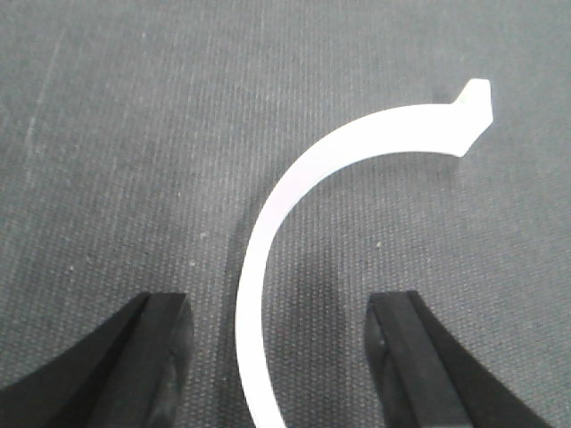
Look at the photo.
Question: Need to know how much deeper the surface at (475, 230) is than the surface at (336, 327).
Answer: 3 centimetres.

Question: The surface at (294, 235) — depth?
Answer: I'd say 17 centimetres.

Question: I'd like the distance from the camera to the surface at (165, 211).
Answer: 17 centimetres, roughly.

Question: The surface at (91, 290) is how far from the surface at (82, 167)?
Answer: About 5 centimetres.

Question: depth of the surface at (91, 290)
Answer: Roughly 15 centimetres.

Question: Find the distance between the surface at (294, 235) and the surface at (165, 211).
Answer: ~5 centimetres

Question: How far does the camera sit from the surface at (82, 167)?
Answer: I'd say 17 centimetres.

